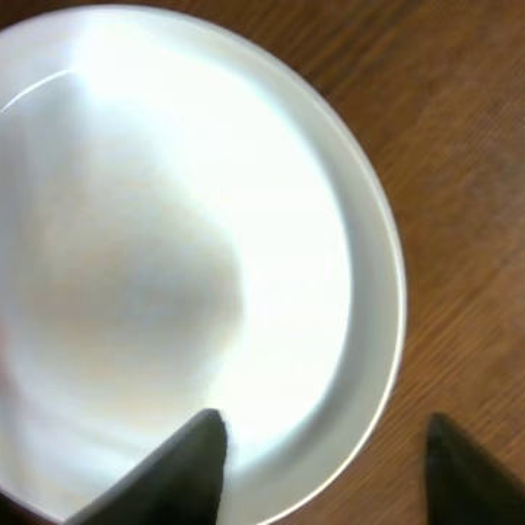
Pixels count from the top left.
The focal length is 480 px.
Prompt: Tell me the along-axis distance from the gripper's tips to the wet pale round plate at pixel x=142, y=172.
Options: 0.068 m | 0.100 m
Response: 0.100 m

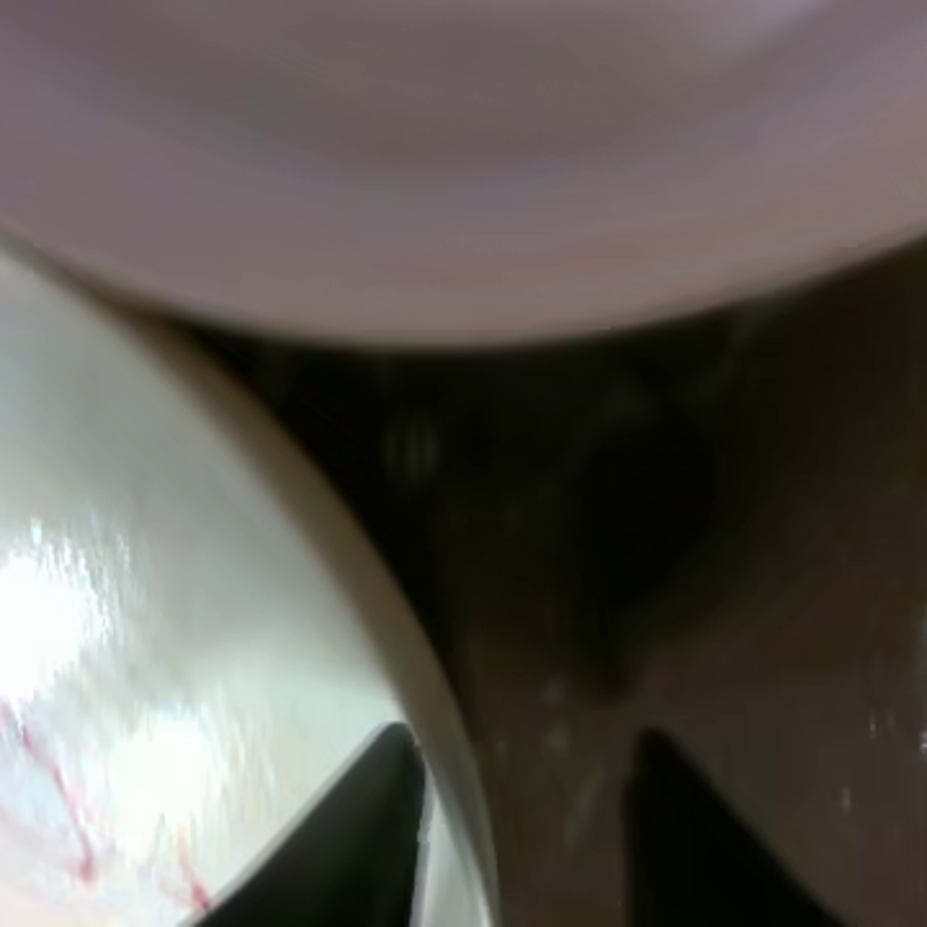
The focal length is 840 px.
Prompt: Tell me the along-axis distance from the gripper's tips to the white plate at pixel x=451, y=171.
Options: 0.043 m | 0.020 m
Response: 0.020 m

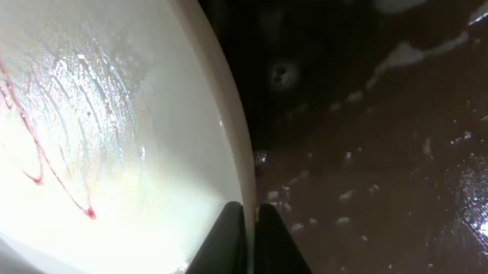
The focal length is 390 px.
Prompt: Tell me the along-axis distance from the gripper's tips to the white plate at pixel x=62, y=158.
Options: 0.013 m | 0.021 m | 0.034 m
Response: 0.034 m

